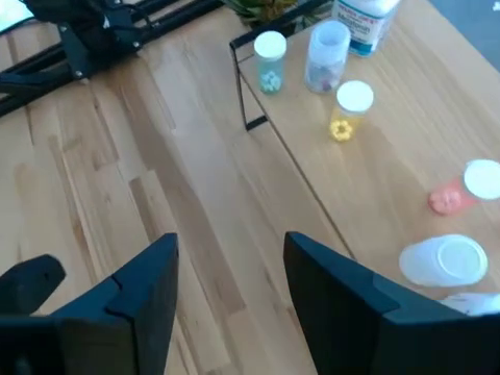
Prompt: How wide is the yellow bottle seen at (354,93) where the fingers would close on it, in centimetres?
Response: It measures about 2.2 cm.

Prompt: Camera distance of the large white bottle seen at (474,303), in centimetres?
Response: 21.3 cm from the camera.

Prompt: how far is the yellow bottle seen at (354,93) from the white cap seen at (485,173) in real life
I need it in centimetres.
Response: approx 10.2 cm

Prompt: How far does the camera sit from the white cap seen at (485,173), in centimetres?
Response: It's about 22.1 cm away.

